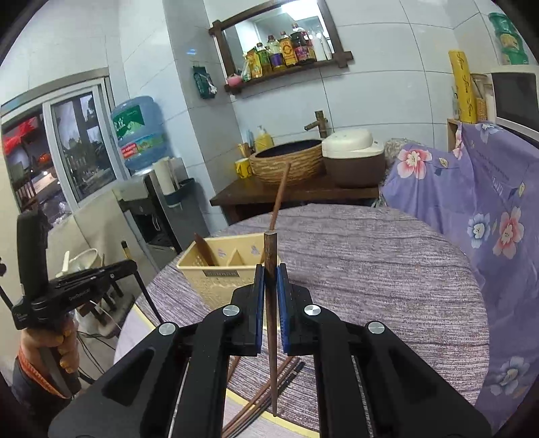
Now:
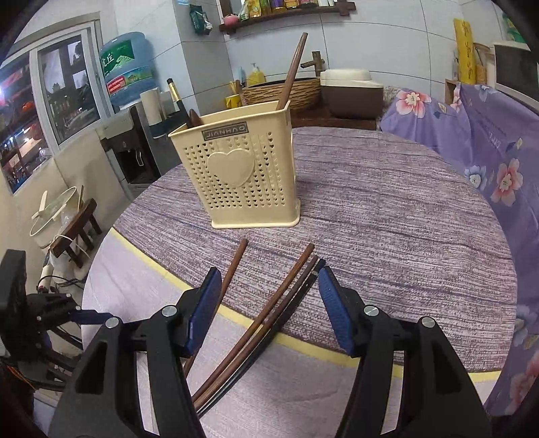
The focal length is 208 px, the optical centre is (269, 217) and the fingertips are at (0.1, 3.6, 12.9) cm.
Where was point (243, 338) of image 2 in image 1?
[240, 412]
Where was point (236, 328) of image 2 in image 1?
[237, 405]
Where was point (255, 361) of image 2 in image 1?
[247, 427]
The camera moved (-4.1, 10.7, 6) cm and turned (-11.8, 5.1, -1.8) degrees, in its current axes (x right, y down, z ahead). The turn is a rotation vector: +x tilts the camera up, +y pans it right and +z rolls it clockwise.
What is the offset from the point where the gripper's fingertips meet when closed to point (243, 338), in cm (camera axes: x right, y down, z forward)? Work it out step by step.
In image 1: (240, 412)
Lens distortion: too large to triangulate
Depth ≈ 17.2 cm
Right of the camera ≈ -2.5 cm
Down from the camera ≈ 11.4 cm
Offset = (right, down, depth) - fingertips = (-2.5, 11.4, 17.2) - (0.1, 3.6, 12.9) = (-2.6, 7.8, 4.3) cm
Between the fingers? no
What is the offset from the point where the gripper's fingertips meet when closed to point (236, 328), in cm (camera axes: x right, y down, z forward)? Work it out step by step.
In image 1: (237, 405)
Lens distortion: too large to triangulate
Depth ≈ 18.4 cm
Right of the camera ≈ -3.3 cm
Down from the camera ≈ 11.0 cm
Offset = (right, down, depth) - fingertips = (-3.3, 11.0, 18.4) - (0.1, 3.6, 12.9) = (-3.4, 7.4, 5.5) cm
Between the fingers? no
